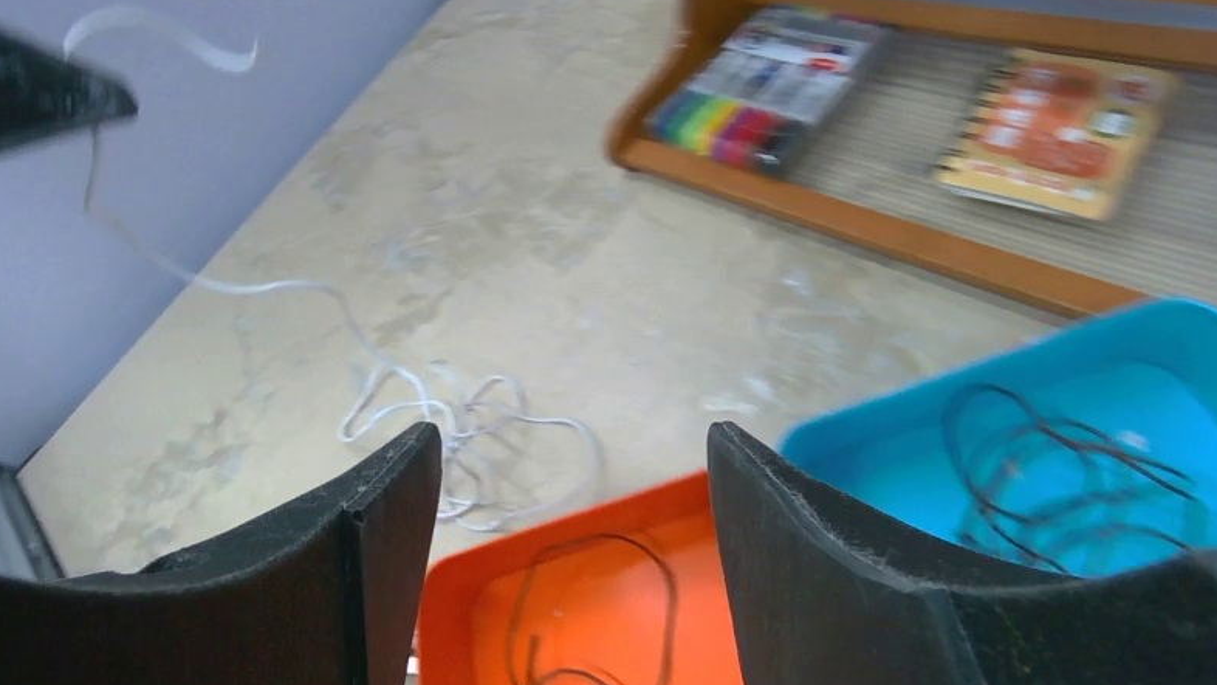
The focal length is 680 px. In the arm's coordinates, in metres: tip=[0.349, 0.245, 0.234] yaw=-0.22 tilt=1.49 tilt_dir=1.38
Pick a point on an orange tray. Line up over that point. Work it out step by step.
Orange tray: at (596, 603)
Going straight down, the gripper lands at: (749, 635)
Error right in the picture ≈ -0.077 m
Error up in the picture ≈ 0.022 m
Picture right, in the arm's axes = (cos(yaw), sin(yaw)) = (cos(-0.22), sin(-0.22)) = (0.976, -0.218)
Picture up, in the arm's axes = (-sin(yaw), cos(yaw)) = (0.218, 0.976)
Move = error right · picture right + error up · picture up = -0.077 · (0.976, -0.218) + 0.022 · (0.218, 0.976) = (-0.070, 0.038) m
Goal = tip + move = (0.349, 0.245) + (-0.070, 0.038) = (0.279, 0.283) m
Distance to move = √((-0.070)² + 0.038²) = 0.080 m
Lined up to begin with (within 0.02 m)? 0.080 ≥ 0.02, so no
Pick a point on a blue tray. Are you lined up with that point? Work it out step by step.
Blue tray: at (1124, 374)
Going straight down, the gripper lands at: (749, 635)
Error right in the picture ≈ 0.189 m
Error up in the picture ≈ 0.097 m
Picture right, in the arm's axes = (cos(yaw), sin(yaw)) = (cos(-0.22), sin(-0.22)) = (0.976, -0.218)
Picture up, in the arm's axes = (-sin(yaw), cos(yaw)) = (0.218, 0.976)
Move = error right · picture right + error up · picture up = 0.189 · (0.976, -0.218) + 0.097 · (0.218, 0.976) = (0.206, 0.053) m
Goal = tip + move = (0.349, 0.245) + (0.206, 0.053) = (0.555, 0.298) m
Distance to move = √(0.206² + 0.053²) = 0.213 m
Lined up (within 0.02 m)? 0.213 ≥ 0.02, so no
